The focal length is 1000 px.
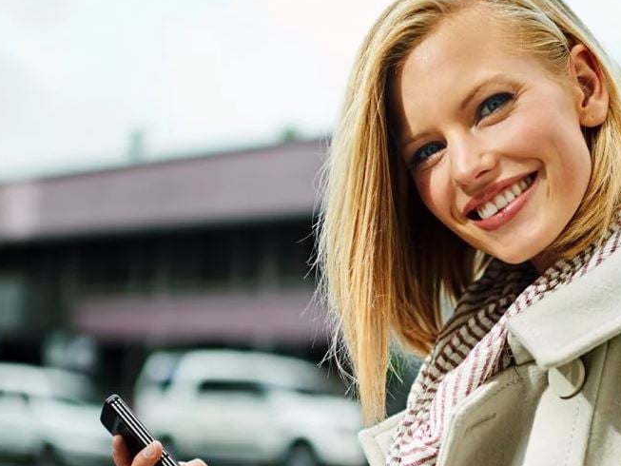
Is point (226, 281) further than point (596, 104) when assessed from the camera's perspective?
Yes

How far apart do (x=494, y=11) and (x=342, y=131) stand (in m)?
0.26

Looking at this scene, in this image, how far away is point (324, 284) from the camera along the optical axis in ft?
5.11

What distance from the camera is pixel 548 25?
47.3 inches

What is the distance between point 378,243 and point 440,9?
0.33 m

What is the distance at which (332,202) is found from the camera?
138cm

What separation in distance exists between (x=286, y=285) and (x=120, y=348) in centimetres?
567

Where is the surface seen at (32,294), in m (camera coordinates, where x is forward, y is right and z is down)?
(27.60, -7.56, 1.67)

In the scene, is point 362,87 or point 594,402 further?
point 362,87

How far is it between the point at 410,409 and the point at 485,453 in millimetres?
209

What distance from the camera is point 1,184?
2851 cm

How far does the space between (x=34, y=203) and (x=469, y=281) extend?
27333 millimetres

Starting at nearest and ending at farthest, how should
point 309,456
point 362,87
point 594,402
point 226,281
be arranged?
1. point 594,402
2. point 362,87
3. point 309,456
4. point 226,281

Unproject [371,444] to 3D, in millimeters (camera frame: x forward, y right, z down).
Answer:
(1456, 88, 307)

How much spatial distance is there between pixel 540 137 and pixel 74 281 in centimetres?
2767

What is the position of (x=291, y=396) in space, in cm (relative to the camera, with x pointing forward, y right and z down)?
(1427, -27, 232)

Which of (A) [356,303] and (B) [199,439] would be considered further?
(B) [199,439]

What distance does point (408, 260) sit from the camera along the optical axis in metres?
1.46

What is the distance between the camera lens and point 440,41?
121cm

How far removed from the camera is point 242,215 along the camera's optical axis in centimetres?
2304

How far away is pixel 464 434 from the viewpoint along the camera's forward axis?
117cm

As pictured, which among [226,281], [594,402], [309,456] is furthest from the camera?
[226,281]

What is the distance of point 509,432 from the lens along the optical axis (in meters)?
1.18
